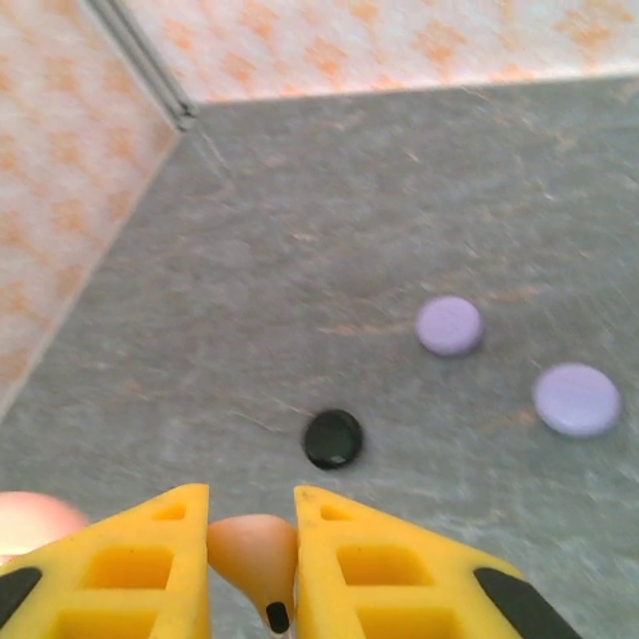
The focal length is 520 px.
camera-to-black disc at (x=334, y=433) distance (centimetres)	41
the black disc at (x=334, y=433) real width (centimetres)	5
